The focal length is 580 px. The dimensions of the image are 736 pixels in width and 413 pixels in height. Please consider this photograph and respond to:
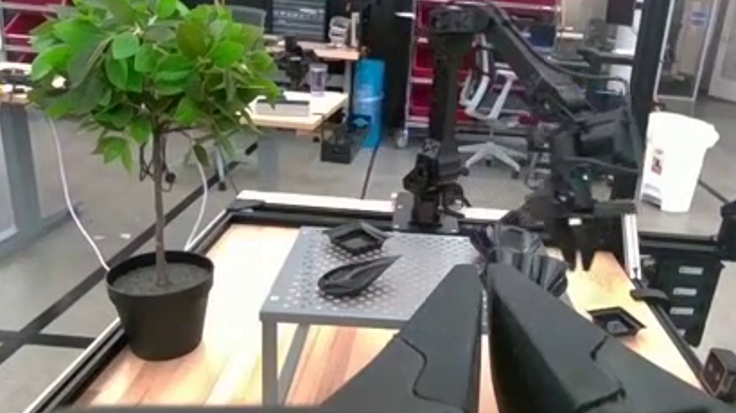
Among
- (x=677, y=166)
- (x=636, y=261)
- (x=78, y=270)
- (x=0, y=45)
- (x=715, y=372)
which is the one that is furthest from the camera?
(x=0, y=45)

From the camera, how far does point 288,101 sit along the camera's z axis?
2455 mm

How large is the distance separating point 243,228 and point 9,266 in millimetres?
2147

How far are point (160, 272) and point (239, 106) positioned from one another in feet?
0.81

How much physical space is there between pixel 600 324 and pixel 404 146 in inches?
148.44

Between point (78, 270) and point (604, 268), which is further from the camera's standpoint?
point (78, 270)

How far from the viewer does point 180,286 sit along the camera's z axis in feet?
2.34

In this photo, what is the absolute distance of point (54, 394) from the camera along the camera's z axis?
2.125 feet

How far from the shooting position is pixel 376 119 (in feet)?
14.66

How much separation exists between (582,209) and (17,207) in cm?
283.6

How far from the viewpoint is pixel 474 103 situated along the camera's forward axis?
405.4 cm

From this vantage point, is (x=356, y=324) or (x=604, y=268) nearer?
(x=356, y=324)

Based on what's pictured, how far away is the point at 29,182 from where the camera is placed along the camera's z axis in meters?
2.90

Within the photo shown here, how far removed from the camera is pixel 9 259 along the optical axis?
2813 mm

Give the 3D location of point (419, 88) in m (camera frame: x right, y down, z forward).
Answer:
(0.405, -0.914, 4.486)

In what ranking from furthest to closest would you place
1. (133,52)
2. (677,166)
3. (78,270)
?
(677,166) > (78,270) > (133,52)

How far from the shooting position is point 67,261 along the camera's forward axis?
2820mm

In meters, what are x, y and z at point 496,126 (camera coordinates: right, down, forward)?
(0.953, -0.591, 4.214)

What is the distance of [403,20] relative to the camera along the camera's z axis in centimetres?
465.4

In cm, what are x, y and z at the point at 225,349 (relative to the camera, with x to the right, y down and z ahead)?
(-17.5, 17.7, 75.1)

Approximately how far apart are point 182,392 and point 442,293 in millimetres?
649

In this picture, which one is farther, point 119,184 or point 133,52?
point 119,184

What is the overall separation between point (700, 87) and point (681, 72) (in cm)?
24.4
